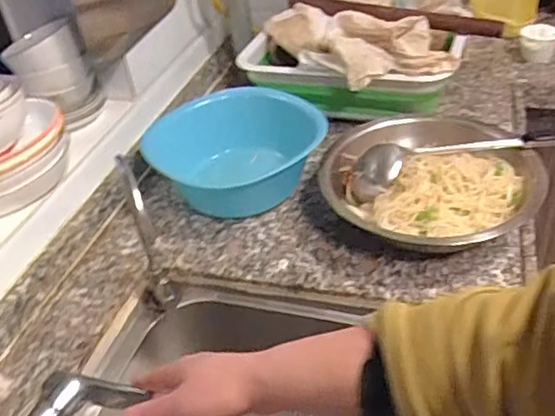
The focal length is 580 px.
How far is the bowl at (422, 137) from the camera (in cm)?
78.0
